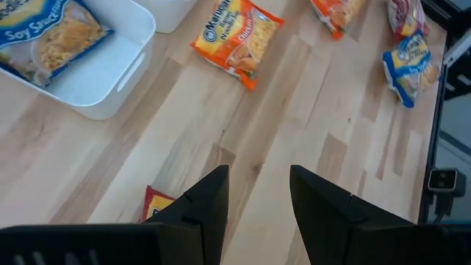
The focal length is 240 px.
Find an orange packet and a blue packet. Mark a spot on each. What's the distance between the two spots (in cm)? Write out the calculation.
Orange packet: at (337, 18), depth ≈ 46.1 cm
Blue packet: at (411, 71), depth ≈ 46.7 cm
Difference across the image ≈ 17.9 cm
Depth difference = 46.7 - 46.1 = 0.6 cm
Distance = √(difference across the image² + depth difference²) = √(17.9² + 0.6²) = 17.9 cm
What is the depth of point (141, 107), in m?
0.334
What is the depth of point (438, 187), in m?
0.433
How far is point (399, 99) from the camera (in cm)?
50.0
